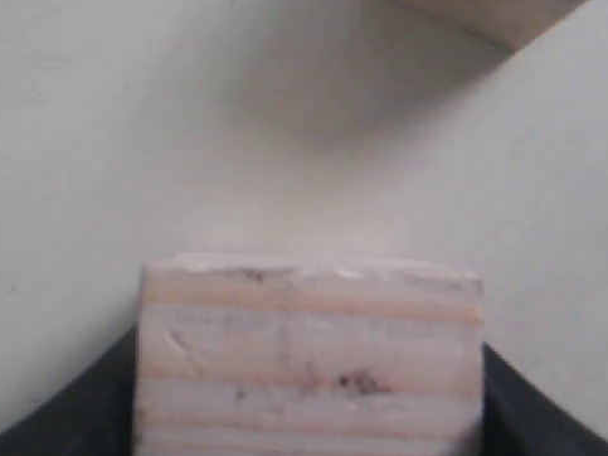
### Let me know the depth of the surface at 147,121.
About 13.8 centimeters.

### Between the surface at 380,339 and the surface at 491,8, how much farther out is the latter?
About 4.3 centimeters.

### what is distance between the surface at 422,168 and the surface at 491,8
About 3.7 centimeters.

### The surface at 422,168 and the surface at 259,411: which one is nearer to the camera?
The surface at 259,411.

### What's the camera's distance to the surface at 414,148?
About 14.2 centimeters.

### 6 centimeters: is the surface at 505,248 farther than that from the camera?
Yep.

